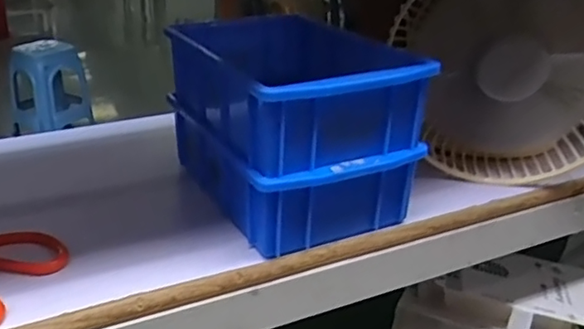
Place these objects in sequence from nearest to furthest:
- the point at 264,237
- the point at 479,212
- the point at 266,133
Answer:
1. the point at 266,133
2. the point at 264,237
3. the point at 479,212

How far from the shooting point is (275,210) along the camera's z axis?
384 millimetres

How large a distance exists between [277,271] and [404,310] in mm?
262

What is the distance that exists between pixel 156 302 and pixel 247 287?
0.06m

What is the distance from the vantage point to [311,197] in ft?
1.29

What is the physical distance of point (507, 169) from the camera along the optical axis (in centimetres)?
53.0

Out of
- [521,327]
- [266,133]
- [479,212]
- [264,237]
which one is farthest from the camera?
[521,327]

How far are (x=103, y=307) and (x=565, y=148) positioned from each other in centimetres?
39.9

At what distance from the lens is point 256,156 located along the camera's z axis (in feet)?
1.22

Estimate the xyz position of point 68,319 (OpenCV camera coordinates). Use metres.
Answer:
(-0.131, 0.091, 0.341)

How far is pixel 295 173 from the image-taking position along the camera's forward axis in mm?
375

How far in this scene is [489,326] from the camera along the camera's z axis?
0.60 metres

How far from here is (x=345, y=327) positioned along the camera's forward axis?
2.101ft

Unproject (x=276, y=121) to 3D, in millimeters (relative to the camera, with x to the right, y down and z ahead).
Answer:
(-10, -26, 354)

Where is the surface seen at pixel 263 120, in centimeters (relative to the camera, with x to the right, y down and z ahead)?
(-1.8, -2.7, 35.9)

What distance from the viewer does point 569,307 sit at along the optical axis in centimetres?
59.4

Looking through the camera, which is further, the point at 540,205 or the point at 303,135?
the point at 540,205

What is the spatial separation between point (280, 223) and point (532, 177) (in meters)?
0.24

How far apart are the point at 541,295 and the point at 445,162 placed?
0.19 meters

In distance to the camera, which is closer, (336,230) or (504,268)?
(336,230)

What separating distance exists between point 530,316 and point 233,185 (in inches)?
13.72

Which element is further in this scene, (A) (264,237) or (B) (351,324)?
(B) (351,324)

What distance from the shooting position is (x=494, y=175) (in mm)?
522
